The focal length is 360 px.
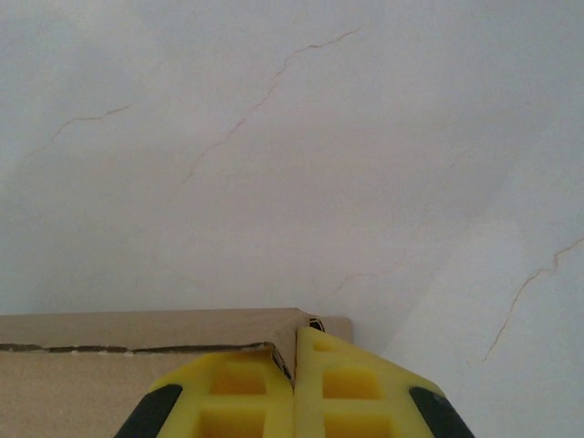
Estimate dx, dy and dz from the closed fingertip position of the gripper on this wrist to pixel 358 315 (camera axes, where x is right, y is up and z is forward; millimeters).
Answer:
(47, -35, 162)

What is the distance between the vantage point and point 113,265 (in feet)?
1.01

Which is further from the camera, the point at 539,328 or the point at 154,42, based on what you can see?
the point at 154,42

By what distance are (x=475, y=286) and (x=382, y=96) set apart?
0.17m

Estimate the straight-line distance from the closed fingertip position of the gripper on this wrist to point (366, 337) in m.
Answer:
0.17

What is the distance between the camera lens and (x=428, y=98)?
289 mm

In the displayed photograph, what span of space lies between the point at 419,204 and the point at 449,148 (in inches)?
2.02

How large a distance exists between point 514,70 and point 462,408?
253 millimetres

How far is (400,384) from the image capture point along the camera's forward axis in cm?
6.4

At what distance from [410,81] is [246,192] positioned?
16.4cm

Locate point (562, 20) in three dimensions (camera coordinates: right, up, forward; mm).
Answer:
(216, 157, 282)

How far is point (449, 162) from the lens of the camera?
0.27 m

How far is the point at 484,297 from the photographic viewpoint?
9.54 inches

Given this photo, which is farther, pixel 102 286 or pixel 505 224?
pixel 102 286

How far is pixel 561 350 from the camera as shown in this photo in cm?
22.5

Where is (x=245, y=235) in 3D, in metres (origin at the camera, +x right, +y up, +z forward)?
(-0.037, -0.014, 0.291)

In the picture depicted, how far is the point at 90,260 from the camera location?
1.034 ft

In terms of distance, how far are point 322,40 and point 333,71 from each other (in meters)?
0.04

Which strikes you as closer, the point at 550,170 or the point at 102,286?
the point at 550,170

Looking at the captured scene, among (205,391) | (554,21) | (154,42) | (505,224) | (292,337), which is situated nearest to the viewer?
(205,391)

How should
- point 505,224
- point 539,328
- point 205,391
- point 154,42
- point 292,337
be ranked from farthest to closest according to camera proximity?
point 154,42
point 505,224
point 539,328
point 292,337
point 205,391

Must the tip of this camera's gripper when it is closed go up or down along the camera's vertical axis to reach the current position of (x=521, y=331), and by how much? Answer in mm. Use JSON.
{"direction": "down", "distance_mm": 40}

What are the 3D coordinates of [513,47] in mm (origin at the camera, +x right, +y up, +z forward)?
(179, 137, 285)

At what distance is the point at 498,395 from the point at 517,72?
23.8 cm

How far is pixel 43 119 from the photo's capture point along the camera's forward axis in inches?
14.67

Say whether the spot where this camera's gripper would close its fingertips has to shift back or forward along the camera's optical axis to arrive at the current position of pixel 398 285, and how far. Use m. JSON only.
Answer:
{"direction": "forward", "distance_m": 0.162}

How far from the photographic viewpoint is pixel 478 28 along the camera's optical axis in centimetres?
29.6
